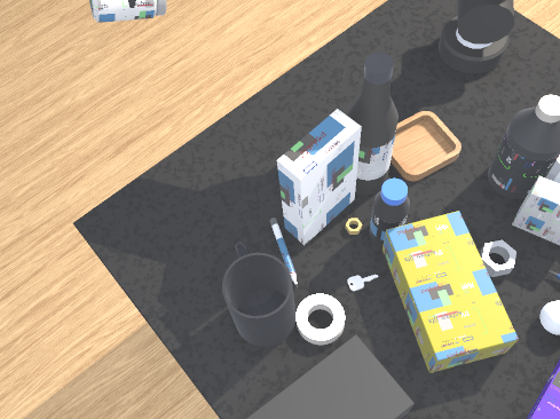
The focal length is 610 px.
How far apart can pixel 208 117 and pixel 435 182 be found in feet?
4.130

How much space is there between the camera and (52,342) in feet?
5.425

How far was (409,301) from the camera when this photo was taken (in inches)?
28.62

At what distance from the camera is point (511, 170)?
0.776 meters

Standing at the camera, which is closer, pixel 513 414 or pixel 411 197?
pixel 513 414

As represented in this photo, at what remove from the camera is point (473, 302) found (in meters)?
0.698

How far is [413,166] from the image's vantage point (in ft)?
2.801

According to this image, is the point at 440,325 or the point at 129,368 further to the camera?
the point at 129,368

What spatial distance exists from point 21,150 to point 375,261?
1559 mm

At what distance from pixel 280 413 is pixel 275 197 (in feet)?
1.015

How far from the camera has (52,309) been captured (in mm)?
1701

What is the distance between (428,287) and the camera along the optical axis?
27.92 inches

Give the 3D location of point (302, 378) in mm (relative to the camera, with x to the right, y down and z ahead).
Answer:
(25, 186, 665)

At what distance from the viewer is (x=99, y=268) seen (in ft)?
5.752

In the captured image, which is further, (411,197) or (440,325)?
(411,197)

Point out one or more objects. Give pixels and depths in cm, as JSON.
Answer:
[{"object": "box", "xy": [328, 416], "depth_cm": 64.4}, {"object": "bottle", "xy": [389, 208], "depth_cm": 72.6}, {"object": "ball", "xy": [559, 317], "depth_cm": 70.6}]

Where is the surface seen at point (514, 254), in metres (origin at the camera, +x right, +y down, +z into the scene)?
(0.291, 0.056, 0.764)

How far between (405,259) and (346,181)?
122mm
